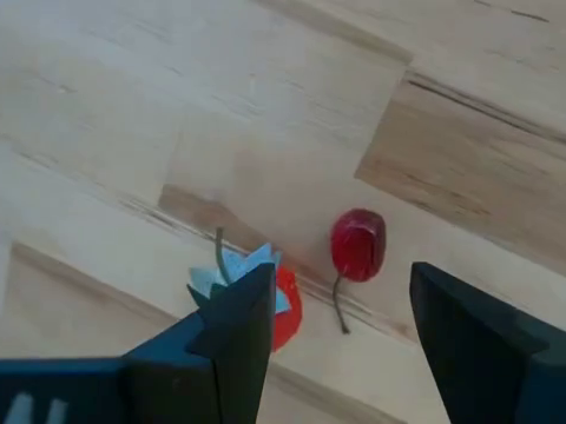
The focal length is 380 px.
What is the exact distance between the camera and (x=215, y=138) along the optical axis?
0.129m

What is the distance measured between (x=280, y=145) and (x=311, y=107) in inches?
0.63

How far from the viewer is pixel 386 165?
122 mm

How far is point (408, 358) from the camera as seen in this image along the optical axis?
0.146 metres

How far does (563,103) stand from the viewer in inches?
4.20

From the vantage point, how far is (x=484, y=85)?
109 mm

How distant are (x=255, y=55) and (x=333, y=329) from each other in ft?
0.333

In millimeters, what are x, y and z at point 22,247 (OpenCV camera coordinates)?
(-105, 15, 161)

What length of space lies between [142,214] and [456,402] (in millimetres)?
118

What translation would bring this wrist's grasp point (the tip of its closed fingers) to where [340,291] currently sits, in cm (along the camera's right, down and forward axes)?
(0.3, 1.0, 3.3)

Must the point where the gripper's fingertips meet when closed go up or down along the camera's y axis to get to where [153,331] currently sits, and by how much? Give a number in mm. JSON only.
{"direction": "down", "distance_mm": 31}

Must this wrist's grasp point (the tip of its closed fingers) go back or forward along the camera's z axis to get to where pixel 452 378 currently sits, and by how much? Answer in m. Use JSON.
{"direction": "back", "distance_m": 0.028}

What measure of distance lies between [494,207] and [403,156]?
35 millimetres

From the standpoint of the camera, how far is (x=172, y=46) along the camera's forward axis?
4.77 inches

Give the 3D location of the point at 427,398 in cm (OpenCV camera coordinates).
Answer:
(5.9, 7.6, 15.1)

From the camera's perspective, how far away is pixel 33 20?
0.126 metres

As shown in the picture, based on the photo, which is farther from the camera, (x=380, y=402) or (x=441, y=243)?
(x=380, y=402)

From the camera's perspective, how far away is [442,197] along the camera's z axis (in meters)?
0.122

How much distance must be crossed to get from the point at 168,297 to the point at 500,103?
0.138 m

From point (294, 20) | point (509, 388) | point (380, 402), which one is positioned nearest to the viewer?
point (509, 388)

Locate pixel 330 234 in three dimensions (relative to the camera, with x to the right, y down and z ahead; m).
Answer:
(0.017, 0.008, 0.134)

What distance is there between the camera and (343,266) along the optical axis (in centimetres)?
12.2

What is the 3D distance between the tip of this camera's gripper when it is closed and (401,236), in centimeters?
3.3

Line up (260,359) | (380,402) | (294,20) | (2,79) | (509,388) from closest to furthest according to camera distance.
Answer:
(509,388) < (260,359) < (294,20) < (2,79) < (380,402)

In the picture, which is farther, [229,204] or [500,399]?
[229,204]

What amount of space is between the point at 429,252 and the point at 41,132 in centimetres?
14.3
